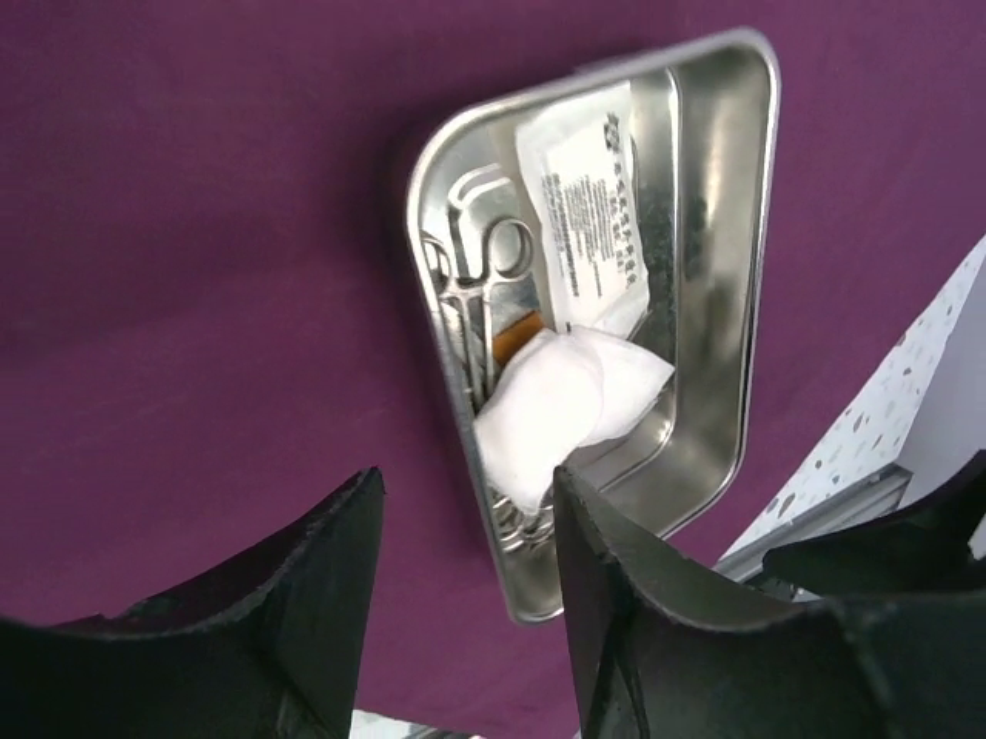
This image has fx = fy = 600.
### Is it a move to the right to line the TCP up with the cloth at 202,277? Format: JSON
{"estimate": false}

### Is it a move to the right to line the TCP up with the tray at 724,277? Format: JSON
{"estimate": true}

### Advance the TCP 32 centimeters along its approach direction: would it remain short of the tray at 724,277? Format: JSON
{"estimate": false}

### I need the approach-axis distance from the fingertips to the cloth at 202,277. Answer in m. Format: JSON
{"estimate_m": 0.064}

